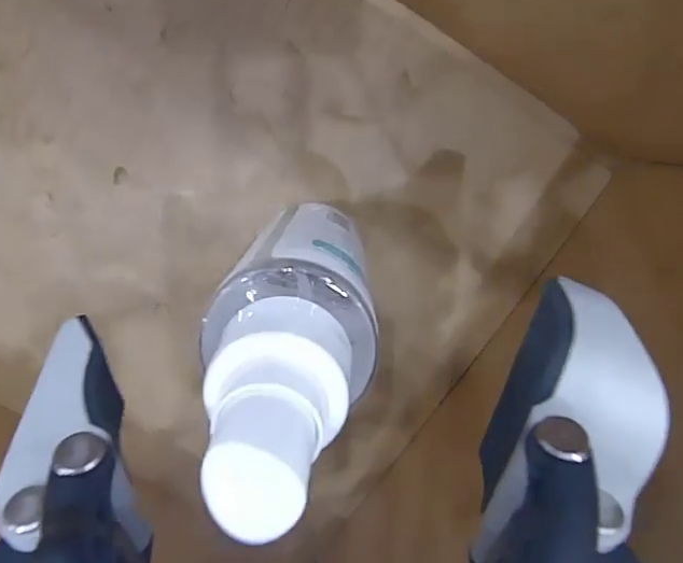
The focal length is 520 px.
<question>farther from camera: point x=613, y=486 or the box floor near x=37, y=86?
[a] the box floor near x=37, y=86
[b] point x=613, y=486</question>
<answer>[a]</answer>
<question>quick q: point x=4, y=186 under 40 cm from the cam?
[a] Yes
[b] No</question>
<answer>[a]</answer>
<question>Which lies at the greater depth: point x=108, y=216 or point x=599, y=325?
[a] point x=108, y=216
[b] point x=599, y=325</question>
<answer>[a]</answer>
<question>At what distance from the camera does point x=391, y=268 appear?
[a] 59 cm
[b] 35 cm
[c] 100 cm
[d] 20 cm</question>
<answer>[d]</answer>
